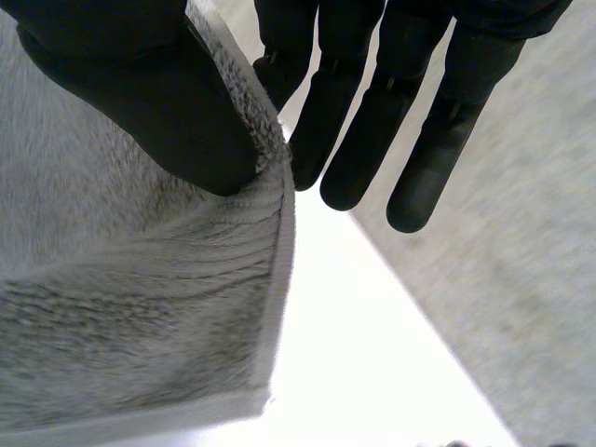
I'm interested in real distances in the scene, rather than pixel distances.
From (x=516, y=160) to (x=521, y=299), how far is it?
222mm

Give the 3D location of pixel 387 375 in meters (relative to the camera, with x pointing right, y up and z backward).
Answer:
(0.123, -0.205, -0.483)

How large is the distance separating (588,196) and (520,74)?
0.673 feet

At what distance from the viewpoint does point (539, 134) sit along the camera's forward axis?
54.9 cm

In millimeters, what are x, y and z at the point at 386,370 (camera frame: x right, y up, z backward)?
(121, -200, -487)

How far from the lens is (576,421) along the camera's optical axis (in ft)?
1.845

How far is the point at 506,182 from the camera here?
579 millimetres

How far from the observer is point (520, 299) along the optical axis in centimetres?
58.6

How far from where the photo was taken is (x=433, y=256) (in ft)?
2.151

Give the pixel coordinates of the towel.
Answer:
(122,308)

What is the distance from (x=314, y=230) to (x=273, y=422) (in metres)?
0.316

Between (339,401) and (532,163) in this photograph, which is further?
(532,163)

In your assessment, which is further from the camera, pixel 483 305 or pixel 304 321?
pixel 483 305

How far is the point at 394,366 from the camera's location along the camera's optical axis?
506 millimetres

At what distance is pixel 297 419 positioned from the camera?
345 millimetres

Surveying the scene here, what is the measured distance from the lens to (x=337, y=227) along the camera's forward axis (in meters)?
0.660

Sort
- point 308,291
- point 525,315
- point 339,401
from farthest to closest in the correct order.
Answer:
point 525,315 > point 308,291 > point 339,401

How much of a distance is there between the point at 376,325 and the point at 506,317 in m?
0.235
